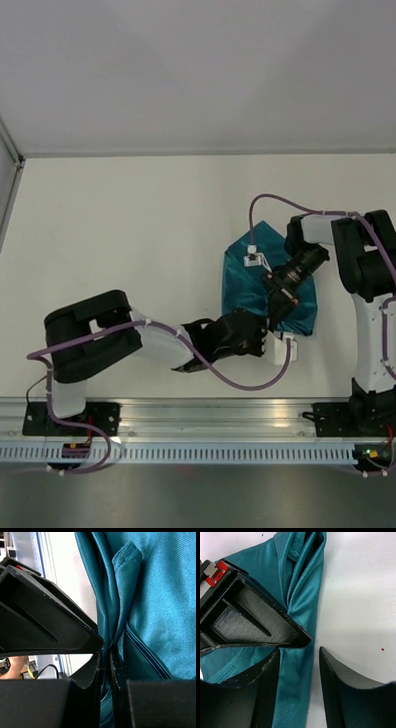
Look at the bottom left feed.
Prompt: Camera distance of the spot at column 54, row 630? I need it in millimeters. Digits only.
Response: 122

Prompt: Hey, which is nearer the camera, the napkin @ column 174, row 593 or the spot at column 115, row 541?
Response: napkin @ column 174, row 593

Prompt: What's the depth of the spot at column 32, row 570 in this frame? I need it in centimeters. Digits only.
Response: 16.0

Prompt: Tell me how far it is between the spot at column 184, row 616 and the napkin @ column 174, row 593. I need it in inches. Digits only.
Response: 0.6

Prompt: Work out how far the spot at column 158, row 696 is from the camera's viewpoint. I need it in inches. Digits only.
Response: 1.3

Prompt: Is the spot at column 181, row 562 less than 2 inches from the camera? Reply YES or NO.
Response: NO

